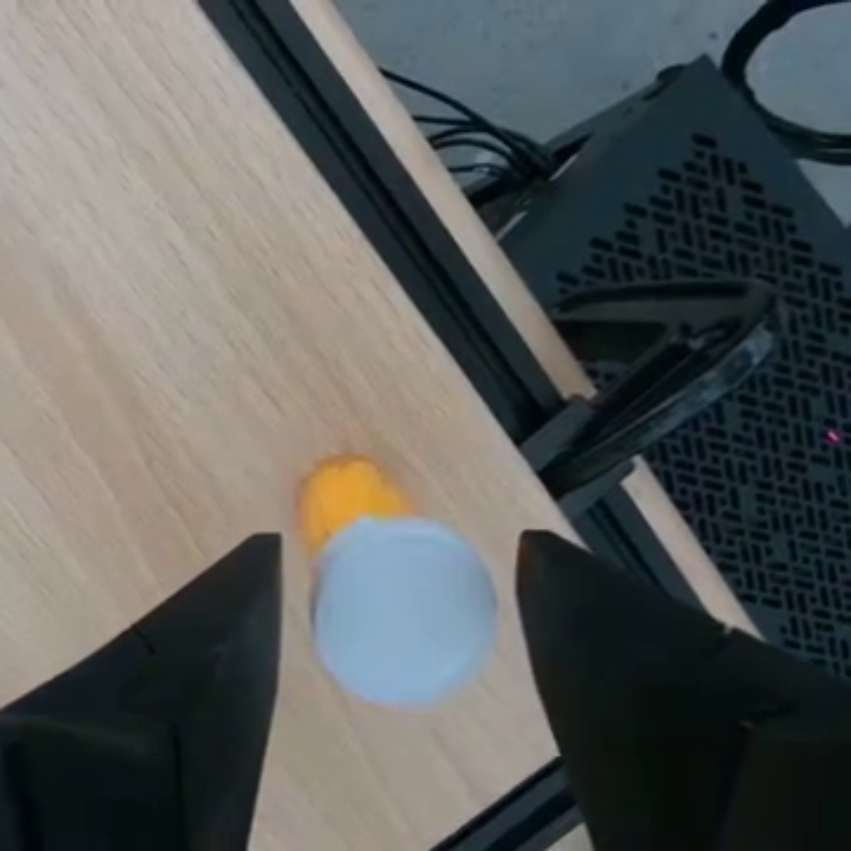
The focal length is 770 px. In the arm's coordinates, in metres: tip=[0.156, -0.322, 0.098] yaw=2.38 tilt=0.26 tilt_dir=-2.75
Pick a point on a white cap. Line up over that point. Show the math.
White cap: at (403, 608)
Where the gripper would land: (399, 559)
Offset right in the image ~ 0.000 m
Offset up in the image ~ -0.006 m
Image right, in the arm's axes = (cos(yaw), sin(yaw)) = (cos(2.38), sin(2.38)) = (-0.724, 0.690)
Image up, in the arm's axes = (-sin(yaw), cos(yaw)) = (-0.690, -0.724)
Move = offset right * image right + offset up * image up = 0.000 * (-0.724, 0.690) + (-0.006) * (-0.690, -0.724) = (0.004, 0.004) m
Target = tip + move = (0.156, -0.322) + (0.004, 0.004) = (0.160, -0.318) m
Distance to move = sqrt(0.004**2 + 0.004**2) = 0.006 m
Lined up before the move (within 0.02 m)? 0.006 < 0.02, so yes
